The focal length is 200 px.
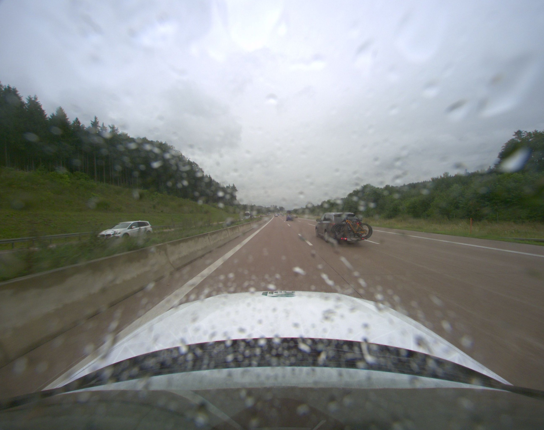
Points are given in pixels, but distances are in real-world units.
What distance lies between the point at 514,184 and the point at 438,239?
20.2m

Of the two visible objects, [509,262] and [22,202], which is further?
[22,202]

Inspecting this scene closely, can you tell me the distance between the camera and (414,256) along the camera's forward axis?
720cm

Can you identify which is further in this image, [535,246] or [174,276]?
[535,246]

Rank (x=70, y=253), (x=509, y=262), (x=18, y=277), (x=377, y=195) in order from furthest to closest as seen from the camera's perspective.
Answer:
1. (x=377, y=195)
2. (x=509, y=262)
3. (x=70, y=253)
4. (x=18, y=277)

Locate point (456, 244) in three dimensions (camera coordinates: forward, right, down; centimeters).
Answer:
(981, 869, 146)

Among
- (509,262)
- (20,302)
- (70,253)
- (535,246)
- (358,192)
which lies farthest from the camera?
(358,192)

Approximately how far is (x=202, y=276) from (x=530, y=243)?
48.4 feet

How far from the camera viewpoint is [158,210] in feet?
189

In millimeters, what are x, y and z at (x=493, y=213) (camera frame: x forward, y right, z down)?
(24131, 25855, -91)

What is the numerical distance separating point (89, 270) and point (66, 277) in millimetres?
381

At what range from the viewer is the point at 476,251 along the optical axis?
8.11 metres

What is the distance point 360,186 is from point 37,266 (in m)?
81.6

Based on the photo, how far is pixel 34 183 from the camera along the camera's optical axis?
34.8 meters

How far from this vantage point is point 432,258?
22.3ft

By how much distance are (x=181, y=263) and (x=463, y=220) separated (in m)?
33.3

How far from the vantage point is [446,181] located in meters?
67.5

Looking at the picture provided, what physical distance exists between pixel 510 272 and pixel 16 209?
43.2 m

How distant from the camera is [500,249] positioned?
27.0 ft

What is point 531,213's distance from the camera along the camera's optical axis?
812 inches

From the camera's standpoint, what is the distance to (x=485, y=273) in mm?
5046

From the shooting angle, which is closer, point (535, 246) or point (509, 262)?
point (509, 262)

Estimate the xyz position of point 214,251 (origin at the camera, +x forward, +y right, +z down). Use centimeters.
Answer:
(886, -267, 161)
